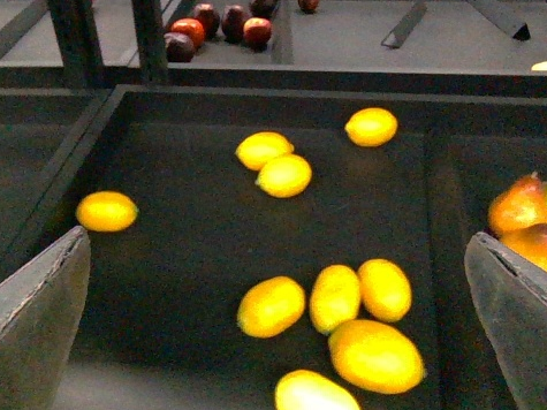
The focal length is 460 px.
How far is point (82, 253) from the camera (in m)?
0.094
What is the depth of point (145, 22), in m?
0.829
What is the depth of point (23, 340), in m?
0.073
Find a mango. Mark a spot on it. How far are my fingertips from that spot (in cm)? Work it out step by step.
Where the fingertips would meet: pixel (275, 246), depth ≈ 10.0 cm
Mango: pixel (374, 355), depth ≈ 45.0 cm
Ahead = object depth - fingertip depth = 45.0 - 10.0 = 35.0 cm
Right of the fingertips ≈ 12.5 cm
Down from the fingertips ≈ 18.6 cm
Straight-line distance = sqrt(ahead^2 + right^2 + down^2) = sqrt(35.0^2 + 12.5^2 + 18.6^2) = 41.6 cm
